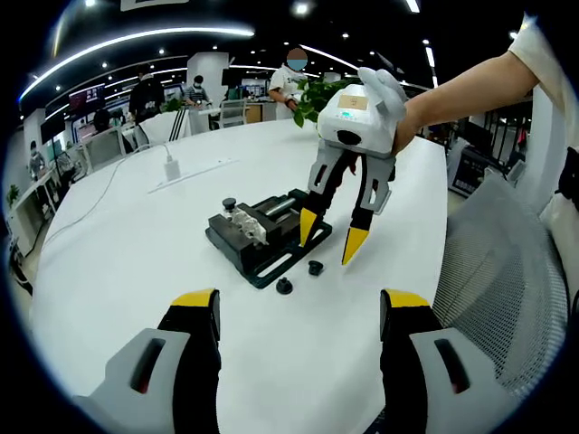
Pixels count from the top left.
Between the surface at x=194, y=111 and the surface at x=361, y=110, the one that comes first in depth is the surface at x=361, y=110.
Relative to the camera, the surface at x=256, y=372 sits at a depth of 12.3 cm.
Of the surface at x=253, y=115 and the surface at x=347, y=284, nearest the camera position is the surface at x=347, y=284.
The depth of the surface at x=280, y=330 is 16.4 cm.
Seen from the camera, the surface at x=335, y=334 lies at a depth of 16.1 cm.
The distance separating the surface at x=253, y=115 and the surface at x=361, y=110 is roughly 572.7 cm.
